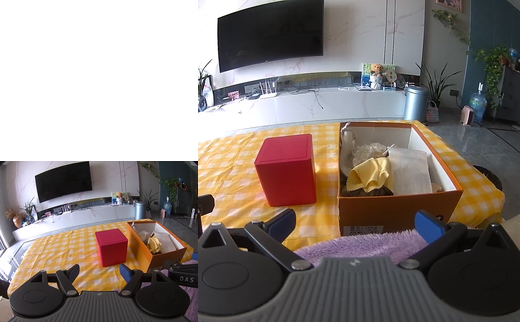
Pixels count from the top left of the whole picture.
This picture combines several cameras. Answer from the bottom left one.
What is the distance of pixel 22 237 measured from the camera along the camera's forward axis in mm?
1732

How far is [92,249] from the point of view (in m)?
0.52

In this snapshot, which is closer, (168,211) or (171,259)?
(171,259)

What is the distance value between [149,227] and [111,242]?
34.2 cm

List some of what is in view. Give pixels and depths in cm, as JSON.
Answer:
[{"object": "red box", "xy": [111, 246], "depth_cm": 35.0}]

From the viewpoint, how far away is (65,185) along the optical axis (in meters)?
1.53

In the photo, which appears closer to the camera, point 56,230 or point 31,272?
point 31,272

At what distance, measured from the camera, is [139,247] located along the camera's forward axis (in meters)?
0.36

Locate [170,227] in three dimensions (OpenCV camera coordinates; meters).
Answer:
(1.504, -0.343, 1.526)

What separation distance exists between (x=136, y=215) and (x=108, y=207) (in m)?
0.65

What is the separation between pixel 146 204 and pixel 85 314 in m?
2.48

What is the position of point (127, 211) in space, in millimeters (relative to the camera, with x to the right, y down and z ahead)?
(618, -719, 1938)

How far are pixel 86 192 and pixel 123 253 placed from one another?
1.86 metres

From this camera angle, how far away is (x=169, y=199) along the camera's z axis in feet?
6.67

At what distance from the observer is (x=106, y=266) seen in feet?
1.33

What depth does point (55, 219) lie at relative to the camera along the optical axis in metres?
1.73

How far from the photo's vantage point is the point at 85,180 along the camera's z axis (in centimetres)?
154.3

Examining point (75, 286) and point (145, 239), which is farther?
point (145, 239)
